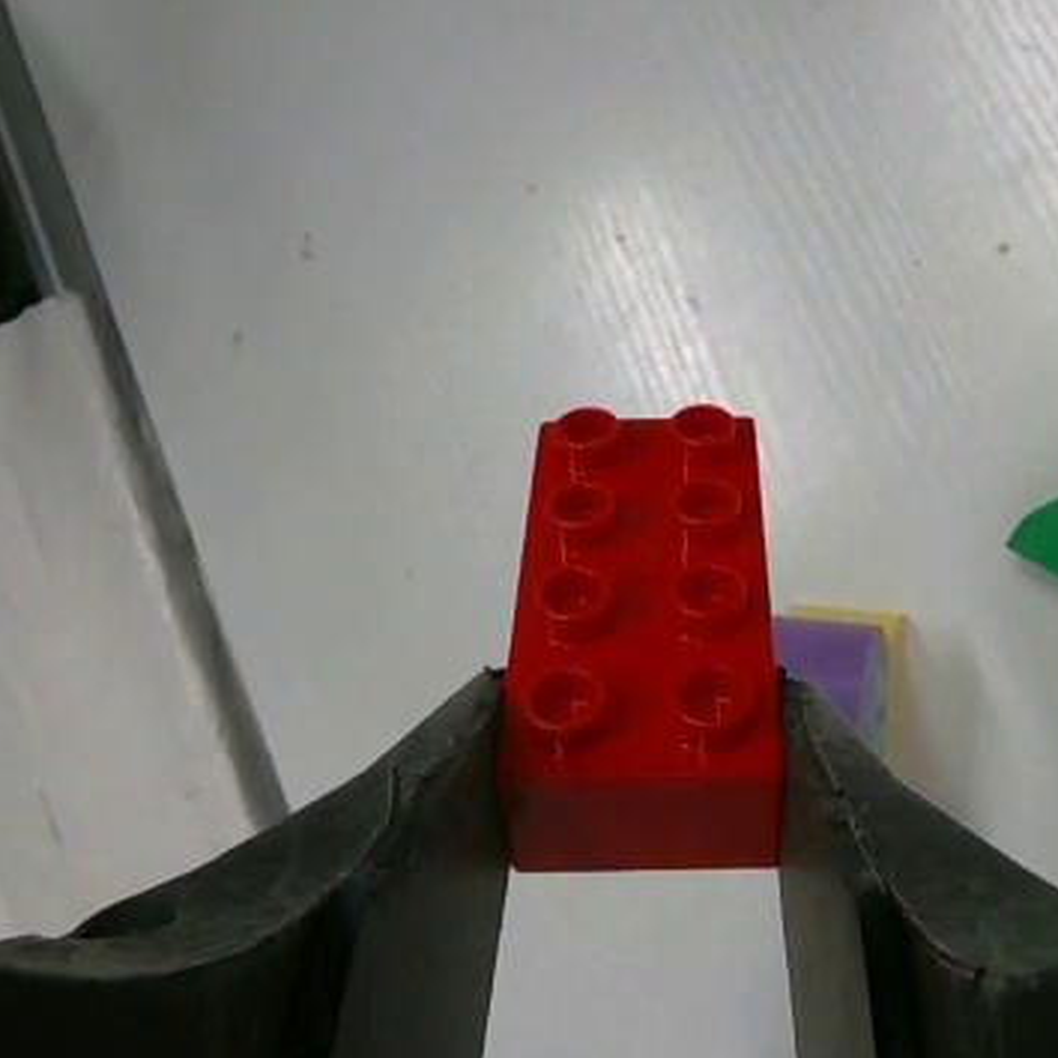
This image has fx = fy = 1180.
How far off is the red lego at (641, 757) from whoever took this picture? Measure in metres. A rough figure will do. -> 0.13 m
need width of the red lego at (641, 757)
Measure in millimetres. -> 30 mm
